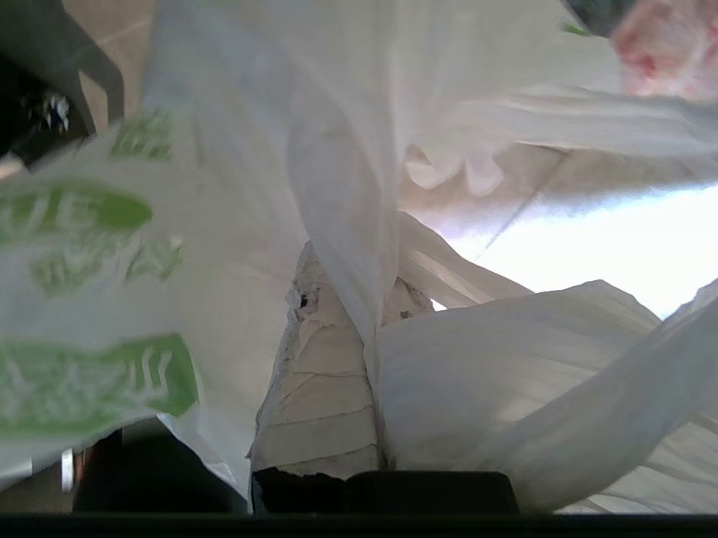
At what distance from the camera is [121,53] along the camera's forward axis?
0.516m

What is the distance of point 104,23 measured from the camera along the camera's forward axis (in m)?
0.490

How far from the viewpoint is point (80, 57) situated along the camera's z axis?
51.1 cm

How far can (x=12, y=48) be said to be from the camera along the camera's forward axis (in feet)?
1.595

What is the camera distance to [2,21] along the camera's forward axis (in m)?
0.466

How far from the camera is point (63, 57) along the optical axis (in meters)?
0.505

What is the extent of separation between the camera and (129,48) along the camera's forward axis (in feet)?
1.690

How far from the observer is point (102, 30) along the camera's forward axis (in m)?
0.494

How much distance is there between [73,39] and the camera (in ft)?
1.624
